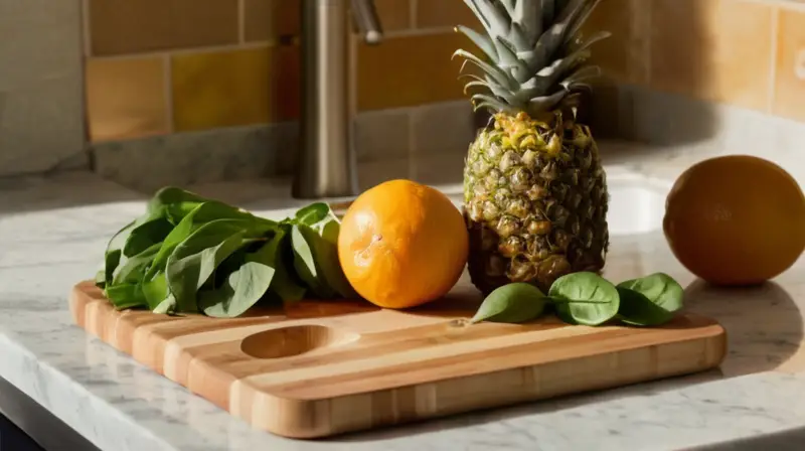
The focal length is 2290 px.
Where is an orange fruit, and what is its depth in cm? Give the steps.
Position in the image: (403, 245)
Edges: (338, 253), (468, 237)
Span in the image = √((468 - 338)² + (253 - 237)²) = 131 px
Real span ≈ 7.8 cm
Depth = focal length · real span / span in the image = 2290 · 7.8 / 131 = 136.4 cm
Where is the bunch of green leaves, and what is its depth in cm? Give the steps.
Position in the image: (220, 258)
Edges: (104, 260), (337, 256)
Span in the image = √((337 - 104)² + (260 - 256)²) = 233 px
Real span ≈ 14.1 cm
Depth = focal length · real span / span in the image = 2290 · 14.1 / 233 = 138.6 cm
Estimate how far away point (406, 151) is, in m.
2.001
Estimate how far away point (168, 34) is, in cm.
183.7
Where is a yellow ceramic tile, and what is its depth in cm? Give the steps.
Position in the image: (235, 88)
Edges: (173, 97), (298, 79)
Span in the image = √((298 - 173)² + (97 - 79)²) = 126 px
Real span ≈ 10.4 cm
Depth = focal length · real span / span in the image = 2290 · 10.4 / 126 = 189.0 cm
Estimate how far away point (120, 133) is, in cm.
183.1
